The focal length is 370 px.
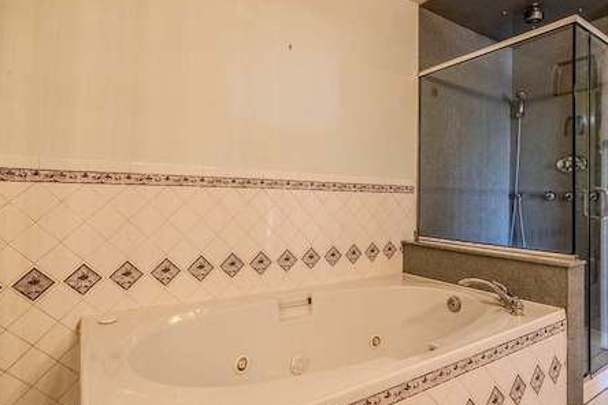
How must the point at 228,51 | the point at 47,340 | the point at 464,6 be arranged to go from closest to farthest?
1. the point at 47,340
2. the point at 228,51
3. the point at 464,6

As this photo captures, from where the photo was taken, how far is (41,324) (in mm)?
1447

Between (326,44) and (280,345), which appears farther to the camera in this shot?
(326,44)

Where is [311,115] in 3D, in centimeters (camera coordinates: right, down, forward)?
(5, -46, 194)

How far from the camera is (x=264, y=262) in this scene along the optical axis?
5.99 feet

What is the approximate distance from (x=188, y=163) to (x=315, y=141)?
657mm

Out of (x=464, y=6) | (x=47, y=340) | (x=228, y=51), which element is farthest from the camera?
(x=464, y=6)

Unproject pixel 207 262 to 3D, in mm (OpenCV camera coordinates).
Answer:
(-413, 259, 1696)

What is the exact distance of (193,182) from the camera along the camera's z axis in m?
1.66

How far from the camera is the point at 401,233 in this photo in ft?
7.48

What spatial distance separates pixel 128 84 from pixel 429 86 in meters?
1.74

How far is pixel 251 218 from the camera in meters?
1.79

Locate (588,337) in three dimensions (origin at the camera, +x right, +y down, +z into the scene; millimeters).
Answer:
(1353, 641, 1619)

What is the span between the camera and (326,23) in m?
1.97

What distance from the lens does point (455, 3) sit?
2.24m

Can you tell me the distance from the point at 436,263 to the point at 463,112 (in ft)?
3.63

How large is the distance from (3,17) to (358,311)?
1824 millimetres

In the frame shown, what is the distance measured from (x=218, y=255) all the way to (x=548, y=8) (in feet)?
8.35

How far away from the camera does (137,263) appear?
1.57m

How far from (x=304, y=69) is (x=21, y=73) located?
1141 mm

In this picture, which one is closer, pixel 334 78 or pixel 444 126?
pixel 334 78

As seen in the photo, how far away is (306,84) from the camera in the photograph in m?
1.92

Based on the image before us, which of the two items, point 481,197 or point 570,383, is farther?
point 481,197
